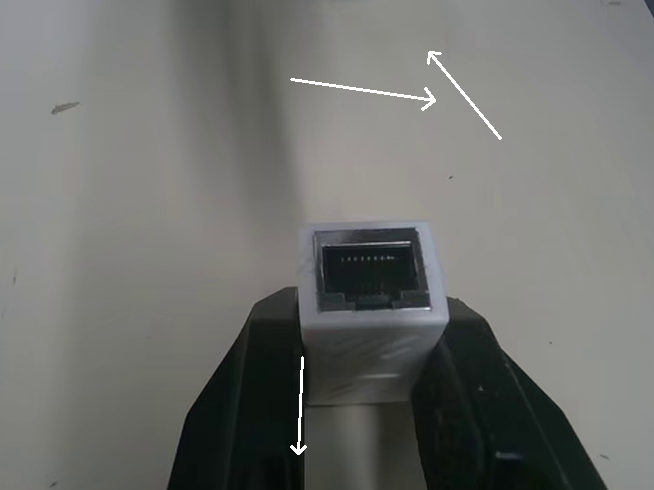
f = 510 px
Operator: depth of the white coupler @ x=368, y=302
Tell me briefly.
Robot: 7.3 cm.
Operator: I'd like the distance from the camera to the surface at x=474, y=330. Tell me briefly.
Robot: Roughly 7.6 cm from the viewpoint.
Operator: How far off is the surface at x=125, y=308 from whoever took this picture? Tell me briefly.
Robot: About 10.2 cm.
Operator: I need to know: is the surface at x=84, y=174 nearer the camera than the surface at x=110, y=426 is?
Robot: No
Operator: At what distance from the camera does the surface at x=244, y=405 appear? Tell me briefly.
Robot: Roughly 6.3 cm from the viewpoint.
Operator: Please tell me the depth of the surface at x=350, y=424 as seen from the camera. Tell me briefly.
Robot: Maybe 9.2 cm.
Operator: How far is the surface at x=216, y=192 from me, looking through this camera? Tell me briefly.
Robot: It's about 11.8 cm away.
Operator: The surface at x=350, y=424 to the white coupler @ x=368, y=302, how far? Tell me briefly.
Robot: 3.1 cm
